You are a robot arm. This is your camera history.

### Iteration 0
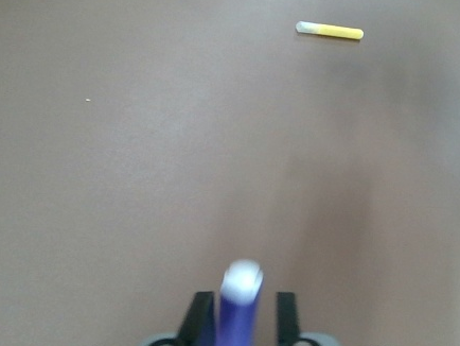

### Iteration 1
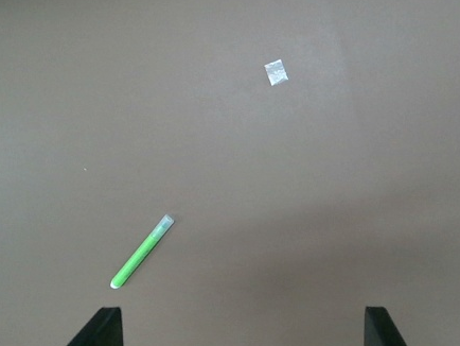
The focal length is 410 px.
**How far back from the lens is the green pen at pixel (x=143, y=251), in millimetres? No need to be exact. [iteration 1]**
The depth is 600 mm.

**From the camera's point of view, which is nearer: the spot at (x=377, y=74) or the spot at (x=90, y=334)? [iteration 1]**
The closer one is the spot at (x=90, y=334).

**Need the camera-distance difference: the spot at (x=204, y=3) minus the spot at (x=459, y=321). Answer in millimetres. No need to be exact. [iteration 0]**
145 mm, approximately.

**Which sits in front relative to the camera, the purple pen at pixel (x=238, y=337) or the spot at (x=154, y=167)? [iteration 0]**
The purple pen at pixel (x=238, y=337) is the nearer one.

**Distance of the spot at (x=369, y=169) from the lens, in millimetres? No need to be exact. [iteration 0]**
That's 486 mm.

